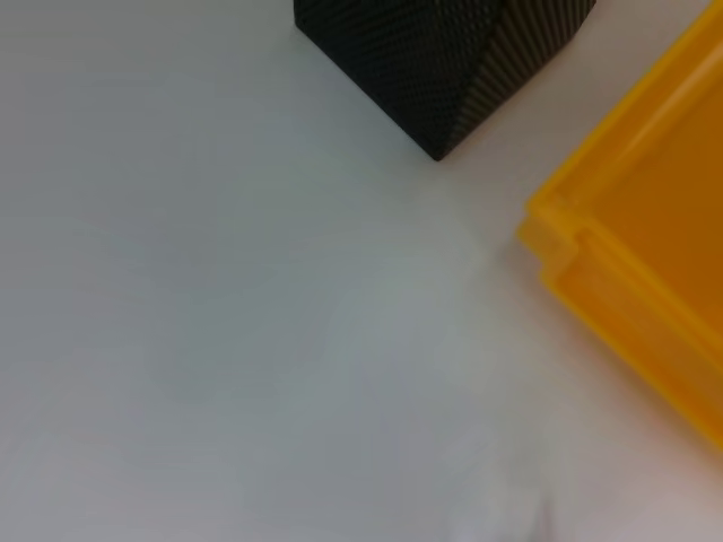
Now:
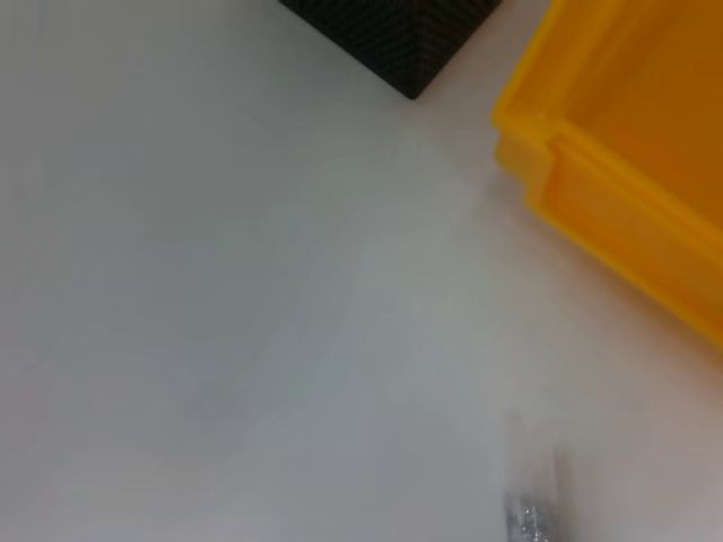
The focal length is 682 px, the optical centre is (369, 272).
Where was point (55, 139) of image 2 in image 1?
[92, 152]
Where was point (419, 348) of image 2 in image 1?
[420, 396]
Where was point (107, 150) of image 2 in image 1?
[142, 170]
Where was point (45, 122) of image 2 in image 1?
[84, 134]
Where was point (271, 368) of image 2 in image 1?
[278, 400]
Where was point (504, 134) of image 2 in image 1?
[534, 220]
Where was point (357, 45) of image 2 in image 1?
[395, 104]
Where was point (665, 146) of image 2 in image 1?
[665, 235]
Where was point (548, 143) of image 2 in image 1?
[576, 236]
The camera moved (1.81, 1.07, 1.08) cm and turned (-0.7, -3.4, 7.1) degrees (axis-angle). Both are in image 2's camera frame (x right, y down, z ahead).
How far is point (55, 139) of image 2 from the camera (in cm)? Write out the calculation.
Same point in image 1: (92, 152)
Lens distortion: small
Without the rotation = (92, 152) rotated by (0.7, 3.4, -7.1) degrees = (125, 178)
Disparity in x = 125 − 55 = 70 px
Pixels from centre = 125 − 369 = -244 px
Depth = (focal length × move right − pixels from centre × move ahead) / disparity = (682 × 1.81 − (-244) × 1.08) / 70 = (1234.42 − (-263.52)) / 70 = 1497.94 / 70 = 21.4 cm
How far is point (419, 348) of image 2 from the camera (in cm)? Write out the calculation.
Same point in image 1: (420, 396)
Lens distortion: small
Without the rotation = (420, 396) rotated by (0.7, 3.4, -7.1) degrees = (475, 378)
Disparity in x = 475 − 419 = 56 px
Pixels from centre = 475 − 369 = 106 px
Depth = (focal length × move right − pixels from centre × move ahead) / disparity = (682 × 1.81 − 106 × 1.08) / 56 = (1234.42 − 114.48) / 56 = 1119.94 / 56 = 20.0 cm
